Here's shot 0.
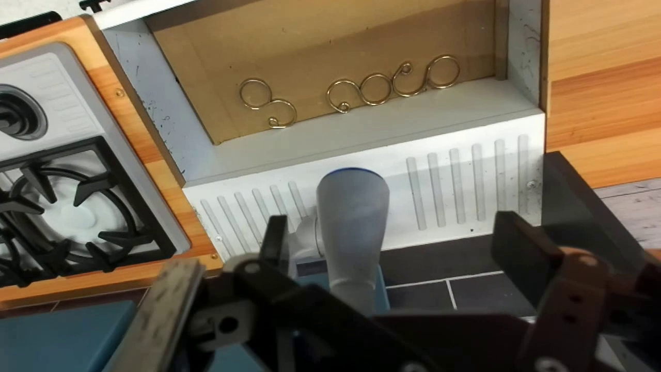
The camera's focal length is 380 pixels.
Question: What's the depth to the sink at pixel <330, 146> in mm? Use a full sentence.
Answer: Along the camera's viewing axis, the sink at pixel <330, 146> is 362 millimetres out.

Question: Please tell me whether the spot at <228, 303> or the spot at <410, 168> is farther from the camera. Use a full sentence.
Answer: Between the spot at <410, 168> and the spot at <228, 303>, the one that lies farther from the camera is the spot at <410, 168>.

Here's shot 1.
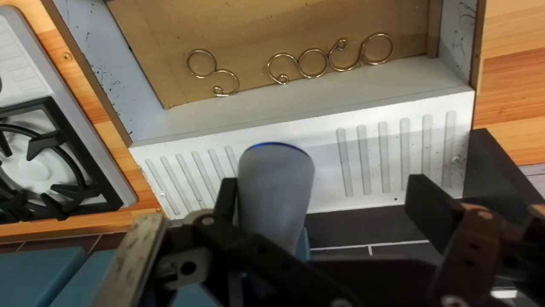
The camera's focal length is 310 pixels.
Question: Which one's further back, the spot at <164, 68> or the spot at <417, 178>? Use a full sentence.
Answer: Of the spot at <164, 68> and the spot at <417, 178>, the camera is farther from the spot at <164, 68>.

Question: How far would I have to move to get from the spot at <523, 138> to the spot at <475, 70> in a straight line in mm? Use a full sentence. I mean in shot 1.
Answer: The spot at <523, 138> and the spot at <475, 70> sit about 86 millimetres from each other.

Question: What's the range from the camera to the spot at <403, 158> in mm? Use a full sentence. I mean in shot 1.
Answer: The spot at <403, 158> appears at a camera distance of 297 millimetres.

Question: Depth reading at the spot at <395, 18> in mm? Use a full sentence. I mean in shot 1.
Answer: From the look of it, the spot at <395, 18> is 321 millimetres from the camera.

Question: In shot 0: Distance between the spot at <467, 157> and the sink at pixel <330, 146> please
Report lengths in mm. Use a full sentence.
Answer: Taking depth into account, the spot at <467, 157> and the sink at pixel <330, 146> are 125 millimetres apart.

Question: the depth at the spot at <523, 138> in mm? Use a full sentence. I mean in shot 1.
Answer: Measured from the camera, the spot at <523, 138> is 282 millimetres away.

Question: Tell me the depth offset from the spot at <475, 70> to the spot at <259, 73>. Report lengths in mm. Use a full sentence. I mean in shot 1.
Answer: The spot at <259, 73> is farther from the camera than the spot at <475, 70> by 118 millimetres.

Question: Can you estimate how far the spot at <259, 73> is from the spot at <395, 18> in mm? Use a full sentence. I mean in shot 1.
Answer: In the real scene, the spot at <395, 18> and the spot at <259, 73> are separated by 156 millimetres, point to point.

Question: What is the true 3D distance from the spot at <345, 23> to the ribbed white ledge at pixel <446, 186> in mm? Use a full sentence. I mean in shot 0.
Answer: As the crow flies, the spot at <345, 23> to the ribbed white ledge at pixel <446, 186> is 183 millimetres.

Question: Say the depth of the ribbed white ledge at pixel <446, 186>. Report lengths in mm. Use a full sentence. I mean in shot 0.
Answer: In camera coordinates, the ribbed white ledge at pixel <446, 186> has a depth of 346 millimetres.

